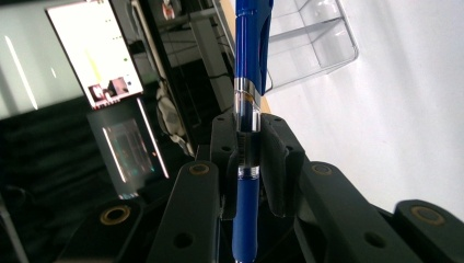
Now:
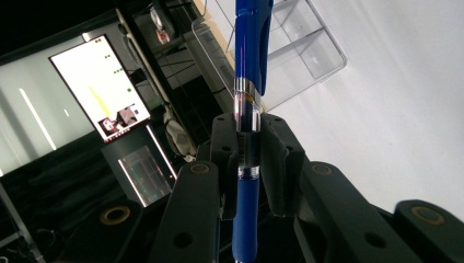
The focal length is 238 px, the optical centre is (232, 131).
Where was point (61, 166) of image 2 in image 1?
[42, 125]
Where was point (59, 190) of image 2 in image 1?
[36, 150]
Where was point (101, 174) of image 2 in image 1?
[82, 141]
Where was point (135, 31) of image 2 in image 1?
[142, 0]
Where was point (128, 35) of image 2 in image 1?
[133, 2]
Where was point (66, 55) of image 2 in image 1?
[64, 10]
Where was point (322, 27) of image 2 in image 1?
[340, 17]
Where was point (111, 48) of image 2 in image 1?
[113, 13]
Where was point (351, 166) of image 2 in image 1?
[341, 160]
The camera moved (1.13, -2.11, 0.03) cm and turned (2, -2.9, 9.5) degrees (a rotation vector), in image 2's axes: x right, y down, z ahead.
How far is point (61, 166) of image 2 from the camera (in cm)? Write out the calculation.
Same point in image 1: (42, 125)
Lens distortion: small
With the camera's turn undone = (42, 125) rotated by (-2, 2.9, -9.5) degrees = (63, 163)
Shift in y = 163 − 166 = -3 px, too small to triangulate
Depth ≈ 214.0 cm
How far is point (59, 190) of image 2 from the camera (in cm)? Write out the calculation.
Same point in image 1: (36, 150)
Lens distortion: small
With the camera's turn undone = (36, 150) rotated by (-2, 2.9, -9.5) degrees = (61, 188)
Shift in x = 61 − 59 = 2 px, too small to triangulate
Depth ≈ 211.1 cm
